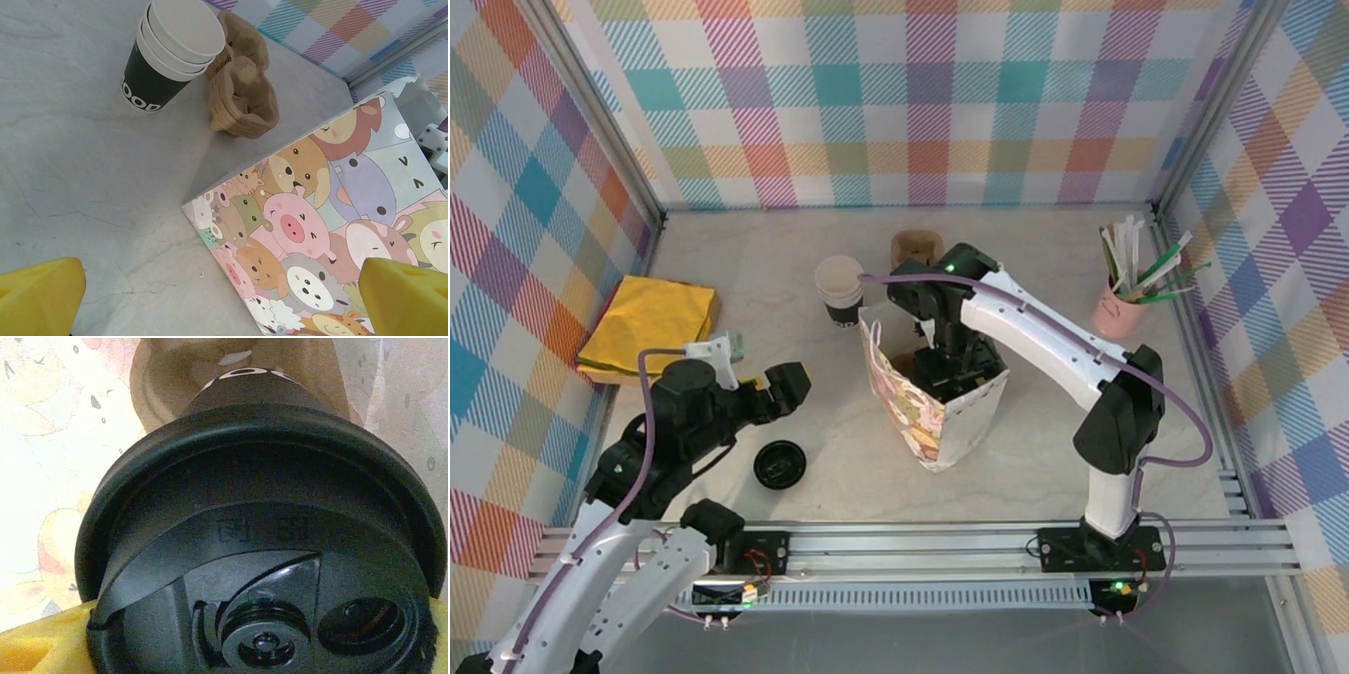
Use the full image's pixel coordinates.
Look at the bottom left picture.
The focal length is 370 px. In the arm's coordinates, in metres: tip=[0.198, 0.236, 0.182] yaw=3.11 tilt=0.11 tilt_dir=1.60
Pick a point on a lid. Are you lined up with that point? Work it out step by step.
Lid: pixel (259, 535)
Going straight down, the gripper lands at: (260, 618)
Gap right in the picture: about 0.000 m
Gap up in the picture: about 0.035 m
Picture right, in the arm's axes = (cos(yaw), sin(yaw)) = (cos(3.11), sin(3.11)) = (-1.000, 0.032)
Picture up, in the arm's axes = (-sin(yaw), cos(yaw)) = (-0.032, -1.000)
Move = gap right * picture right + gap up * picture up = 0.000 * (-1.000, 0.032) + 0.035 * (-0.032, -1.000) = (-0.001, -0.035) m
New position = tip + move = (0.198, 0.236) + (-0.001, -0.035) = (0.197, 0.201) m
Length of the move = sqrt((-0.001)^2 + (-0.035)^2) = 0.035 m
Lined up (within 0.02 m)? 0.035 >= 0.02, so no
